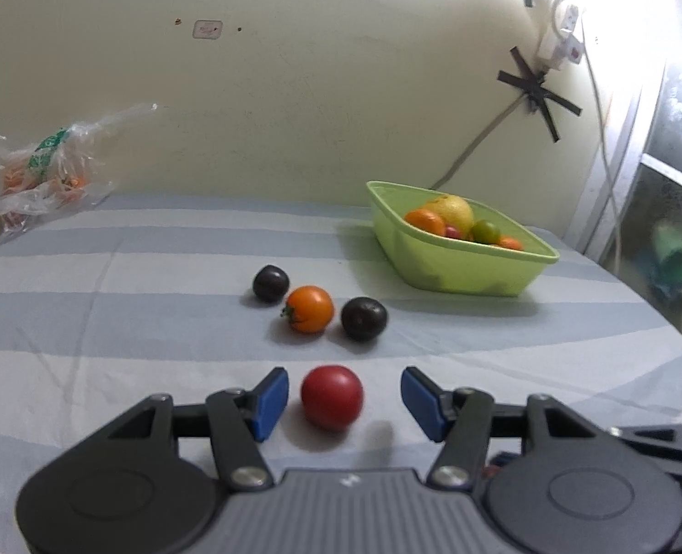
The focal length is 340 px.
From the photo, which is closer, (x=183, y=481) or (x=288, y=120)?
(x=183, y=481)

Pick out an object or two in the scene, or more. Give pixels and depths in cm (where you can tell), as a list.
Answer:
- clear plastic bag (35,174)
- orange tomato (309,308): 19.7 cm
- striped table (113,347): 16.0 cm
- red tomato (332,402): 14.0 cm
- green bowl (460,269): 26.3 cm

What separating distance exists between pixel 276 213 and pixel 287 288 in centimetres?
17.9

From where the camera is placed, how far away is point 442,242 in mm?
239

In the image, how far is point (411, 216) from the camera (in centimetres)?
26.8

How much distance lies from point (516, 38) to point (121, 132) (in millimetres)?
584

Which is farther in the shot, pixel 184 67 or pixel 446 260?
pixel 184 67

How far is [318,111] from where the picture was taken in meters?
0.40

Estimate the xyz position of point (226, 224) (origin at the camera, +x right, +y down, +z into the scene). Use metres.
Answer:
(-0.116, -0.054, 0.332)

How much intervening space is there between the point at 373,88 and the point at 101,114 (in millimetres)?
352

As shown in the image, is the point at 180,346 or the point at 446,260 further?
the point at 446,260

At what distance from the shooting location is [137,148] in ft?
1.15

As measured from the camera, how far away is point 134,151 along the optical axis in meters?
0.35

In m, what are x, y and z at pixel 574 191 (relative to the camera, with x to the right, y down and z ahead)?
(0.501, -0.192, 0.594)

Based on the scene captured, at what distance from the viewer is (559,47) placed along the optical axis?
355 millimetres

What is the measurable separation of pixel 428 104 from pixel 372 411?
425mm

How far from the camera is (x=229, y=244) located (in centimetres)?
29.3

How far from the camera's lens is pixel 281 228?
13.67 inches
